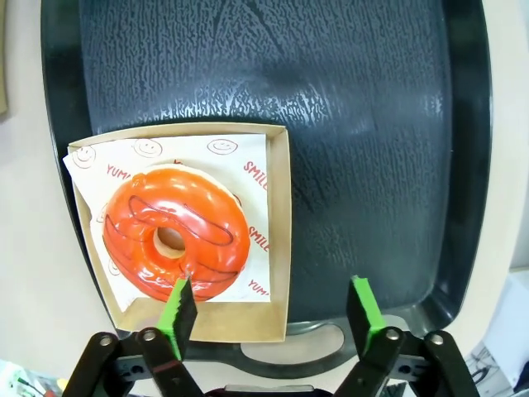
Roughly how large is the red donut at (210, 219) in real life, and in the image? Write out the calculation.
True size ≈ 8.7 cm
Opposite edges: (124, 182), (228, 286)
Apparent size = sqrt((228 - 124)^2 + (286 - 182)^2) = 147 px
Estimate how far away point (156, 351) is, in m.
0.09
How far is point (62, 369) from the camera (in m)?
0.29
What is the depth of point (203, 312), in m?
0.21
